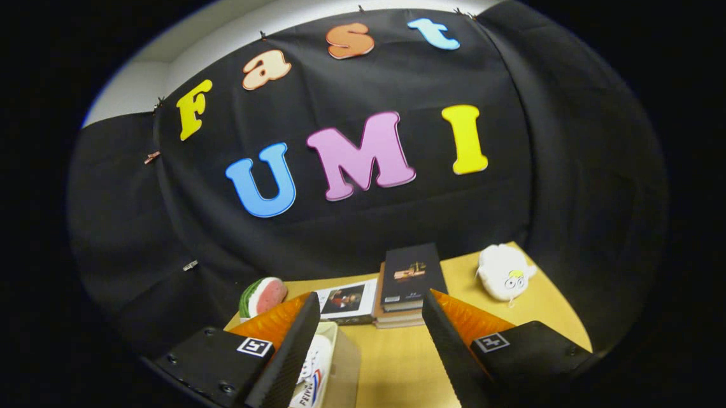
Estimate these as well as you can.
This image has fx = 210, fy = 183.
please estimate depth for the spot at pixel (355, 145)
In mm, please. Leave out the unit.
766
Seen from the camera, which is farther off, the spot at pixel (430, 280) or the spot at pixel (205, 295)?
spot at pixel (205, 295)
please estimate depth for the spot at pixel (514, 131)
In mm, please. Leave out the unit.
698
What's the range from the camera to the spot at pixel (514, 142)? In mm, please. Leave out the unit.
713
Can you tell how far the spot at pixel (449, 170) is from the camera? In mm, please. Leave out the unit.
772
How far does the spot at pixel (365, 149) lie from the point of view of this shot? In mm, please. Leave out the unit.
767
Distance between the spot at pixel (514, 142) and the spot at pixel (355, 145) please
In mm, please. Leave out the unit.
702
